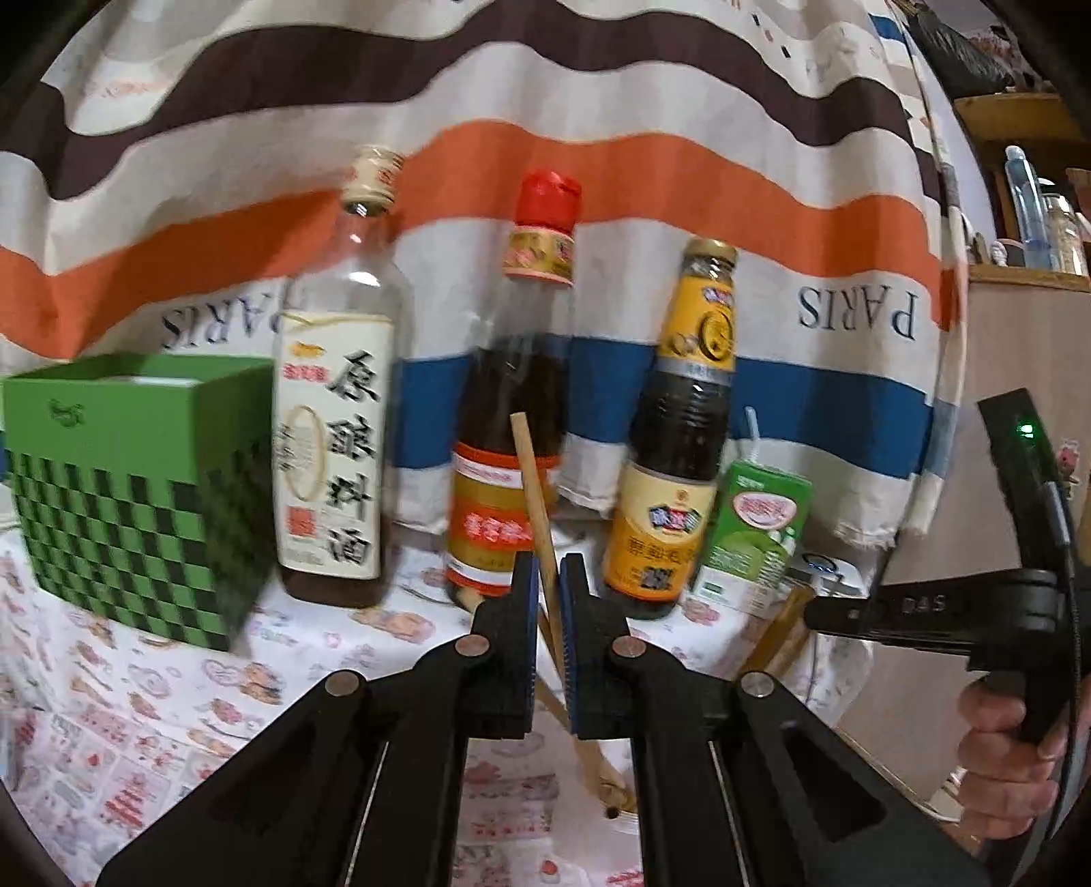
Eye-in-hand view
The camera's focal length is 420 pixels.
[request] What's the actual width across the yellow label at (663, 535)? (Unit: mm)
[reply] 58 millimetres
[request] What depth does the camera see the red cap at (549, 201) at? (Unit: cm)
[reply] 19.7 centimetres
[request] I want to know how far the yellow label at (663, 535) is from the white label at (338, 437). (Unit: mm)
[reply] 190 millimetres
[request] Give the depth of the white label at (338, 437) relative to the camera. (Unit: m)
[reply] 0.189 metres
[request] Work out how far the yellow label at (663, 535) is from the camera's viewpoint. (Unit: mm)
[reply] 243 millimetres
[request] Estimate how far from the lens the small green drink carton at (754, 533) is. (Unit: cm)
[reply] 27.3 centimetres
